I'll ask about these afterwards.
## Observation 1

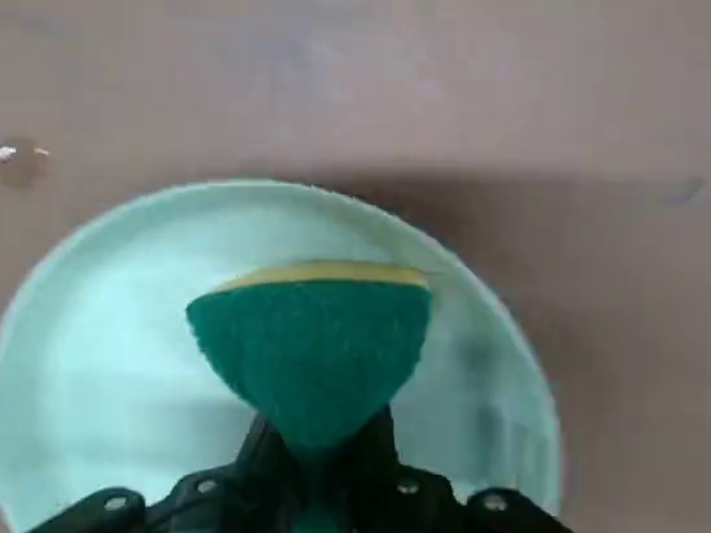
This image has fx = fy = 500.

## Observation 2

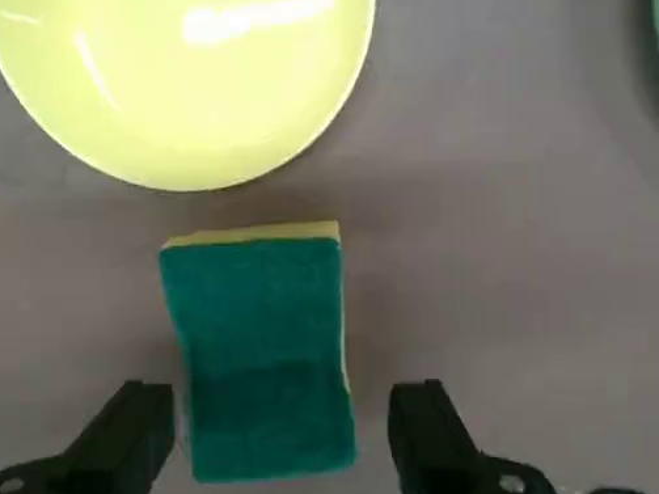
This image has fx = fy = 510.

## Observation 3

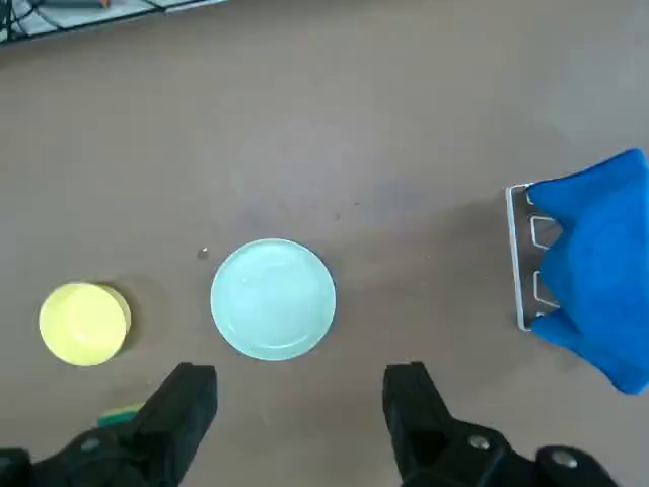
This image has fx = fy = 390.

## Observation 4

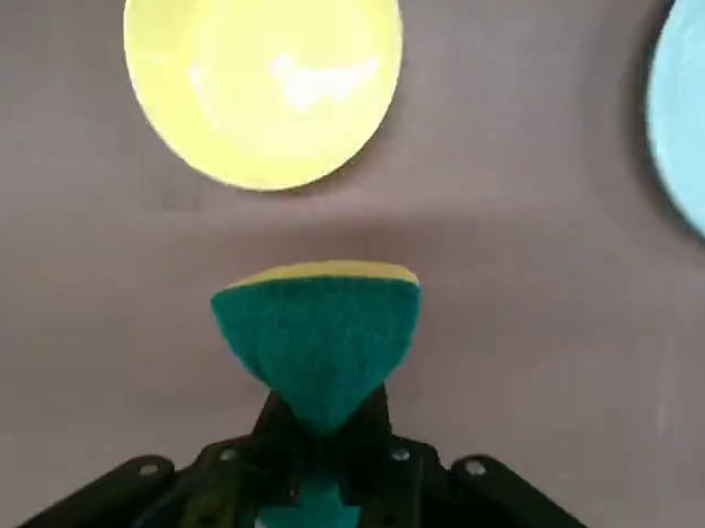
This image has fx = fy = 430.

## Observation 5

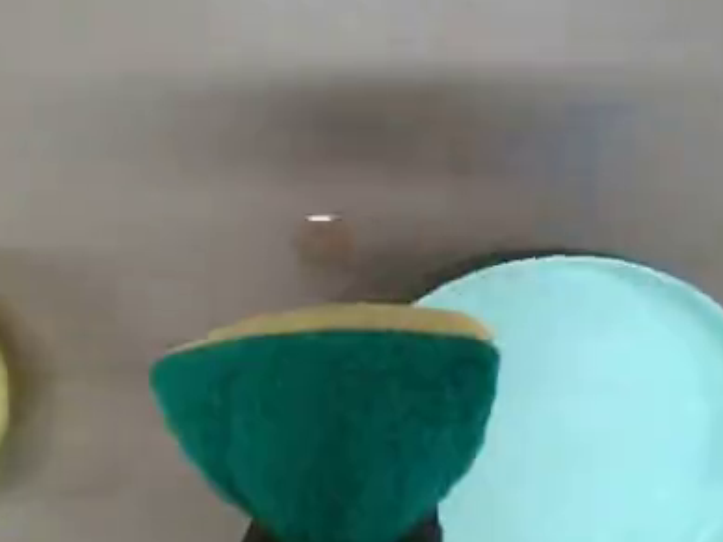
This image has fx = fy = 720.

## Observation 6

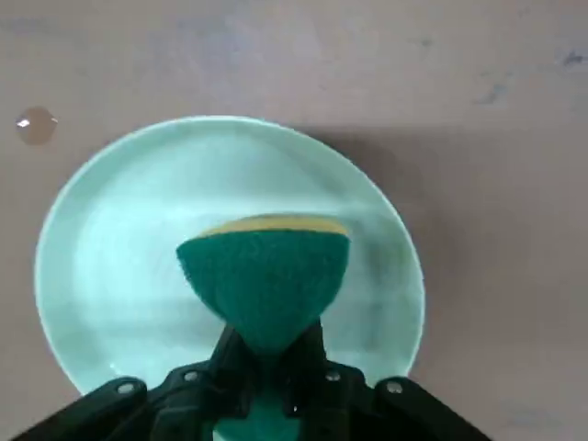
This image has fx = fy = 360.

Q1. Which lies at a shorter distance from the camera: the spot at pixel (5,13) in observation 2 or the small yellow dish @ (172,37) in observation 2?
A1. the spot at pixel (5,13) in observation 2

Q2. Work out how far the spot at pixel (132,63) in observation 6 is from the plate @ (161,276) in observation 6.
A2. around 101 mm

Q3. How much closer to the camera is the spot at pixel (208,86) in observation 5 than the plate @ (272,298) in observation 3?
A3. 340 mm

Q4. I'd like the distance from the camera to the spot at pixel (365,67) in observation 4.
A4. around 215 mm

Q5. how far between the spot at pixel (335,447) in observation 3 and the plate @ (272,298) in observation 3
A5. around 264 mm

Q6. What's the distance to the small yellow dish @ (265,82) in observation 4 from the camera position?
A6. around 221 mm

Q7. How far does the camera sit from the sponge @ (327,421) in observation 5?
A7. around 120 mm

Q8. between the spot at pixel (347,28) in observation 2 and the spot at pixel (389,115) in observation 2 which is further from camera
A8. the spot at pixel (389,115) in observation 2

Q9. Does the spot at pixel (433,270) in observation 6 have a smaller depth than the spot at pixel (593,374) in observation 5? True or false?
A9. true

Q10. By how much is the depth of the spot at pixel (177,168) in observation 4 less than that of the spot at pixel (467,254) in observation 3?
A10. 362 mm

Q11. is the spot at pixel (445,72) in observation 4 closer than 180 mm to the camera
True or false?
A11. false

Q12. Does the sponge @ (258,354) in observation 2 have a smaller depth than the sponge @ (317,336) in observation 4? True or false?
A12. false

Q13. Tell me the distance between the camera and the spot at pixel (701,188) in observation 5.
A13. around 255 mm

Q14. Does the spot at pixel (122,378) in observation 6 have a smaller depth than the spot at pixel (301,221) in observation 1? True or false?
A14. true

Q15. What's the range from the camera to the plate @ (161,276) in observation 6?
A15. around 182 mm

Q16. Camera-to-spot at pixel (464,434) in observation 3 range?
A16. around 95 mm

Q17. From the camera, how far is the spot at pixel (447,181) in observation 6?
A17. around 164 mm

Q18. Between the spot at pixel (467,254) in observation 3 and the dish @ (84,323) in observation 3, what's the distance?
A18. around 589 mm

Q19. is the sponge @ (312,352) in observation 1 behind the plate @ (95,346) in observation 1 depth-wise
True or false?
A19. false

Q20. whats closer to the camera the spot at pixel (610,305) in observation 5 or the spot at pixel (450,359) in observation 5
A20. the spot at pixel (450,359) in observation 5

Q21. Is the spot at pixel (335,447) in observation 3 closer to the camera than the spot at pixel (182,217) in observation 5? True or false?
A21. false

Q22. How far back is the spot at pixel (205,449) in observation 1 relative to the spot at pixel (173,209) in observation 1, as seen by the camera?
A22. around 29 mm

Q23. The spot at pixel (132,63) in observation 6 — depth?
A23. around 156 mm

